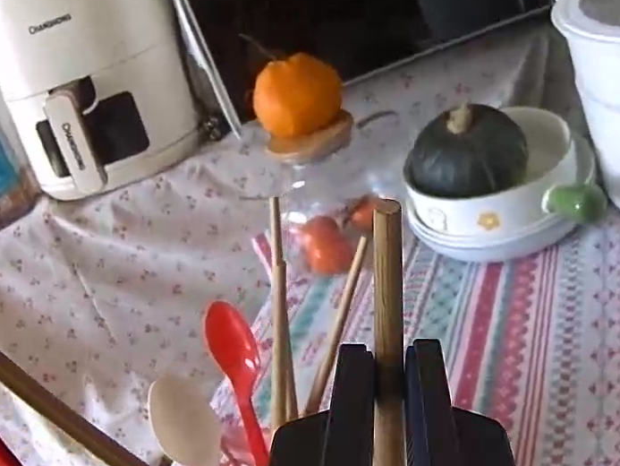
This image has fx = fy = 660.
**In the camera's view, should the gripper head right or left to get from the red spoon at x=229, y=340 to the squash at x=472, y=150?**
Right

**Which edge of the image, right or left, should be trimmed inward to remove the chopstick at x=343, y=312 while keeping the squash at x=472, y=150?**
Left

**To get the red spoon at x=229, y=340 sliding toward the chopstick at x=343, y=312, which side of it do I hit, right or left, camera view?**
Left

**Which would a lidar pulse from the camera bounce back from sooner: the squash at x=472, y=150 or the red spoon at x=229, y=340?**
The red spoon

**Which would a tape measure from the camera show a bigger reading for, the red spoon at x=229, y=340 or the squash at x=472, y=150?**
The squash

